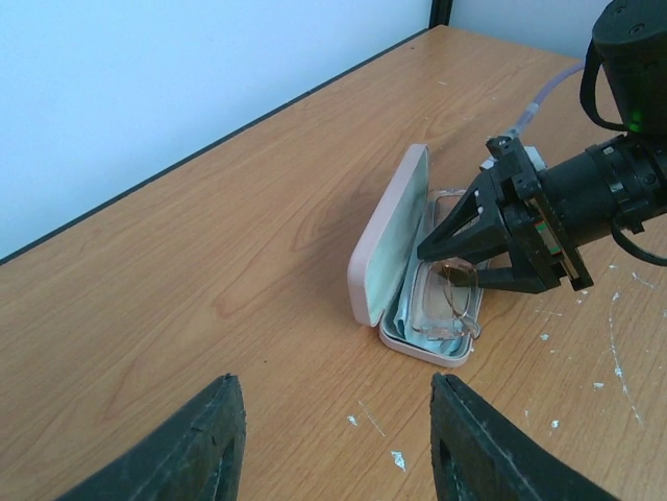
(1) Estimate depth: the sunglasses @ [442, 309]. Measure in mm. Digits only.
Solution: 303
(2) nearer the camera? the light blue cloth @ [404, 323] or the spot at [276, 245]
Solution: light blue cloth @ [404, 323]
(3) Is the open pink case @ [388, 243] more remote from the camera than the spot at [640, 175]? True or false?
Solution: True.
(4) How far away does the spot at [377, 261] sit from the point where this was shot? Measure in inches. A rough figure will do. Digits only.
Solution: 11
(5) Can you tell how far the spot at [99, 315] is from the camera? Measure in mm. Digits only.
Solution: 341
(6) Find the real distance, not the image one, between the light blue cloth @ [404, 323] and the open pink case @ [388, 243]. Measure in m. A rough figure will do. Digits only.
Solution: 0.06
